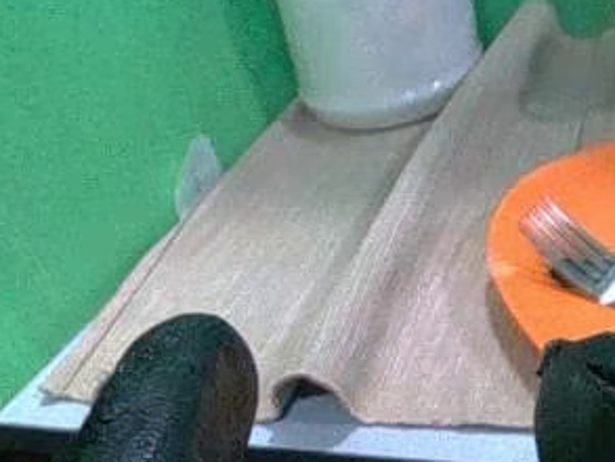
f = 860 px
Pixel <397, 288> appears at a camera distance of 338 mm.
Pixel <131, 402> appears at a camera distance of 78 mm.
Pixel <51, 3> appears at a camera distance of 384 mm.
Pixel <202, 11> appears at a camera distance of 469 mm.
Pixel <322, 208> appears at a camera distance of 419 mm.
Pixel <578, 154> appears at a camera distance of 378 mm.
